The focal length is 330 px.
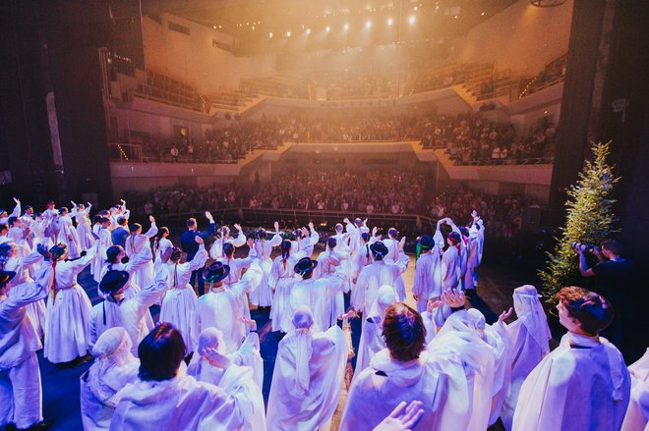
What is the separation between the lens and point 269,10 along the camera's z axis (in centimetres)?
1838

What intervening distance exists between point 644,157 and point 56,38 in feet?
69.9

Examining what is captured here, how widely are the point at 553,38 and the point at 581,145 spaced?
367 inches

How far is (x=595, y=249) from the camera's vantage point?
18.6ft

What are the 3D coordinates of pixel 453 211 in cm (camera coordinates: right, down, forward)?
(602, -18, 1555)

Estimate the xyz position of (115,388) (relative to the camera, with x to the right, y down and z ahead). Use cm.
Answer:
(-156, 129, 249)

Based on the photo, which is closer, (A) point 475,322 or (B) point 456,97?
(A) point 475,322

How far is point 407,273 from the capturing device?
33.0ft

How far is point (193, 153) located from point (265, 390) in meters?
18.4

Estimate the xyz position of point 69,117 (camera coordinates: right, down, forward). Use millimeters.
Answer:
(-11728, -4519, 15352)

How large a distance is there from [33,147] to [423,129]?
2011cm

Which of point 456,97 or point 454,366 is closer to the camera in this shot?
point 454,366

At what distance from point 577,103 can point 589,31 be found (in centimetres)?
184

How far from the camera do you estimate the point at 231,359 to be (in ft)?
8.55

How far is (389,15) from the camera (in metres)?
19.0

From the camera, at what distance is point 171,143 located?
2009 centimetres

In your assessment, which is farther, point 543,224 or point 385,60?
point 385,60

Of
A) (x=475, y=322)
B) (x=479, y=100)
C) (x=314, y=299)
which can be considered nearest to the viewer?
(x=475, y=322)

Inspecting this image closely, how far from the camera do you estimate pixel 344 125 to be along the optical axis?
24016mm

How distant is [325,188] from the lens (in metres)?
20.3

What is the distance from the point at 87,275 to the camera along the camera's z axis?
9.85m

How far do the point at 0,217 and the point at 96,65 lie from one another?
9539 millimetres

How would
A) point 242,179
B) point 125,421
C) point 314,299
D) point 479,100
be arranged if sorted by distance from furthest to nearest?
point 242,179, point 479,100, point 314,299, point 125,421
